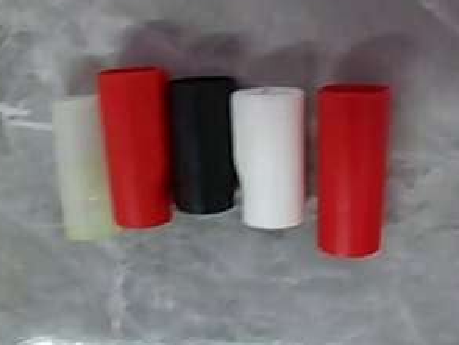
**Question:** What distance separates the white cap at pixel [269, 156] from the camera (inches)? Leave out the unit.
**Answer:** 5.9

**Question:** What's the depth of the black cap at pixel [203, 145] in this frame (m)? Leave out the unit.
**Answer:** 0.153

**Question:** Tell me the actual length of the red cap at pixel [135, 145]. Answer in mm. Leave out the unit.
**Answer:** 39

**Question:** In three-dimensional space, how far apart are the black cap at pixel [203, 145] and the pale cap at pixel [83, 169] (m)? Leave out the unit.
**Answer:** 0.033

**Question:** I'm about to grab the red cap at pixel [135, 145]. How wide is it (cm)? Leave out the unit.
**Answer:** 1.6

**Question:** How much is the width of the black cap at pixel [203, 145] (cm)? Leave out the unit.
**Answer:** 1.4

